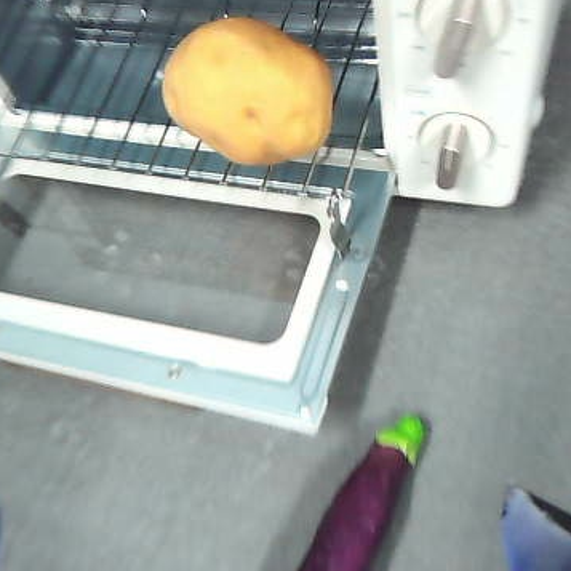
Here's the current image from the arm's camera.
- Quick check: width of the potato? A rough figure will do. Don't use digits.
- eight centimetres
